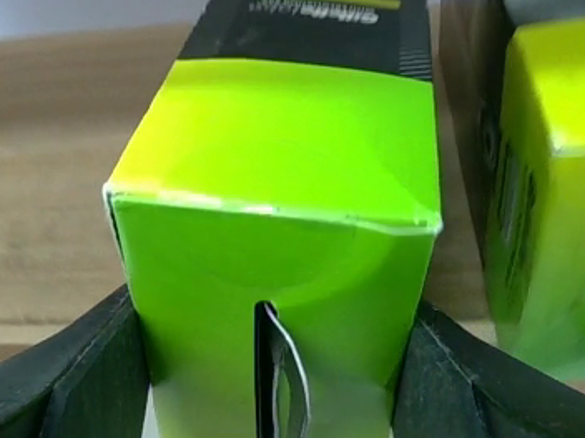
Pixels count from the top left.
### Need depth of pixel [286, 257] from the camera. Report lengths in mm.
Roughly 104 mm from the viewpoint.

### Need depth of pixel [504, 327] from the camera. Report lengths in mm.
Roughly 198 mm from the viewpoint.

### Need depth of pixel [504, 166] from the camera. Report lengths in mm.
Roughly 187 mm from the viewpoint.

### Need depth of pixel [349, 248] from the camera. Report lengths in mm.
Roughly 101 mm from the viewpoint.

